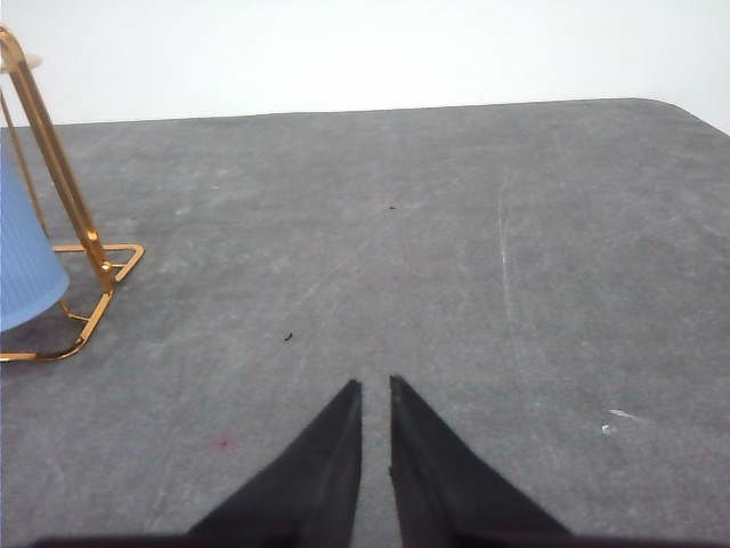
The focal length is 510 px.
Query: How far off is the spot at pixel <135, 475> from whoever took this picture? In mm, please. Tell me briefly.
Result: The spot at pixel <135, 475> is at a depth of 233 millimeters.
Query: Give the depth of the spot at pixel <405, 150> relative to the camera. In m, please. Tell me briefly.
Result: The range from the camera to the spot at pixel <405, 150> is 0.550 meters.
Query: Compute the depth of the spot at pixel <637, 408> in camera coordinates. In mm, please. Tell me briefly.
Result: The range from the camera to the spot at pixel <637, 408> is 255 millimeters.
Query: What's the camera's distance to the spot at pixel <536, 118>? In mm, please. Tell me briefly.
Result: Measured from the camera, the spot at pixel <536, 118> is 620 millimeters away.
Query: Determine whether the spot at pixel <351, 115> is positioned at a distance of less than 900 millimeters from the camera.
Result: yes
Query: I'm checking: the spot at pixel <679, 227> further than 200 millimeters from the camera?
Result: yes
